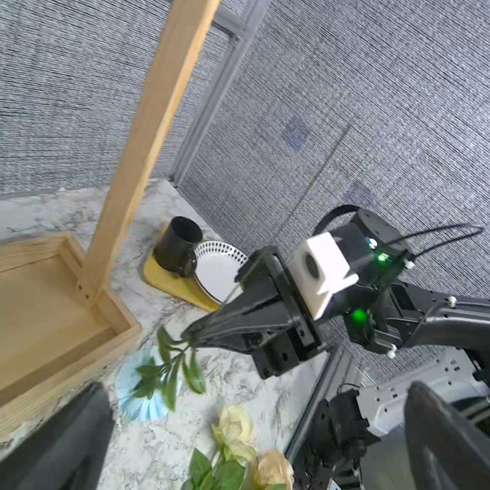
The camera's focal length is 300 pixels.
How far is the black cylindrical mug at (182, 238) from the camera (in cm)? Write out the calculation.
Real size ~ 11.9 cm
Opposite edges: (169, 270), (191, 219)
Size in pixels = sqrt((191 - 169)**2 + (270 - 219)**2) = 56 px
Distance = focal length * real size / size in pixels = 300 * 11.9 / 56 = 63.8 cm
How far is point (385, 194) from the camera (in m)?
0.733
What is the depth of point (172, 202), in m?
0.894
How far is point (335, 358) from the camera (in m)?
0.804
